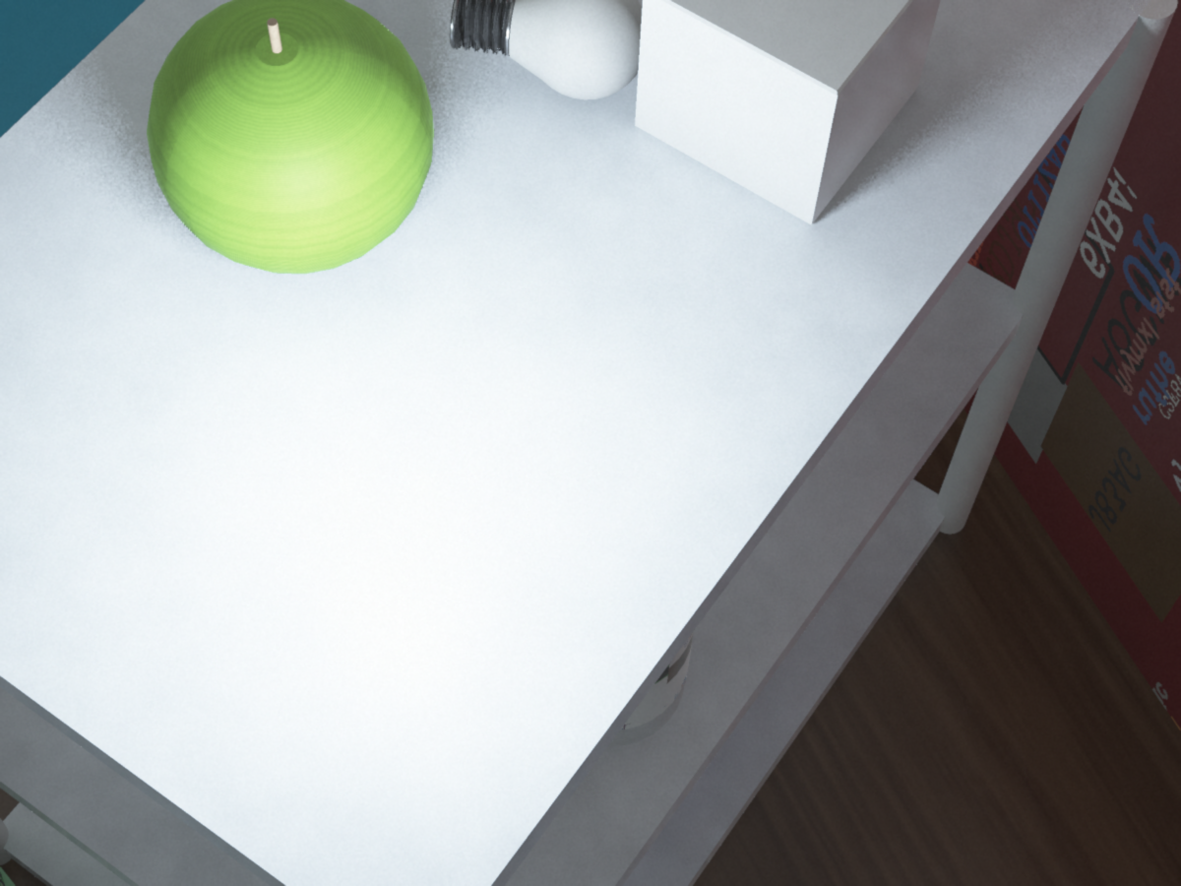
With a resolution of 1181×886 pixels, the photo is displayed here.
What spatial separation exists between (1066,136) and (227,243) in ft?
1.188

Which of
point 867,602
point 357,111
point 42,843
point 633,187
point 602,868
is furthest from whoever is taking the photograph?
point 867,602

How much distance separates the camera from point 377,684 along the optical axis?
50.2cm

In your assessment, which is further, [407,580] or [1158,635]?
[1158,635]

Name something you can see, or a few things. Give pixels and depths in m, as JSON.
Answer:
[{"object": "bulb", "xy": [557, 39], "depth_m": 0.561}]

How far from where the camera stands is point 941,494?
0.892 meters

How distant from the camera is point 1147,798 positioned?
855 mm

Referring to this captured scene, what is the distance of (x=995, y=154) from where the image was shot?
58.1cm

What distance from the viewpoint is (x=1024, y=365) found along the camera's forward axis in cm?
78.3

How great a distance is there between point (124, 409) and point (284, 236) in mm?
66

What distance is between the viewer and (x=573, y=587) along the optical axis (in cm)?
51.5

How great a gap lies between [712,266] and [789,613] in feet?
0.569

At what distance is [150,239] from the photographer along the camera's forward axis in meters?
0.562

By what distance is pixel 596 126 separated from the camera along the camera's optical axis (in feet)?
1.912

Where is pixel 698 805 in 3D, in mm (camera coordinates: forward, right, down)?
(835, 44, 147)

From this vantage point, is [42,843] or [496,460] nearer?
[496,460]

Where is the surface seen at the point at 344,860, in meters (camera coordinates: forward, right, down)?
(0.481, -0.057, 0.098)

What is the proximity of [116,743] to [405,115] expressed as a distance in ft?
0.559
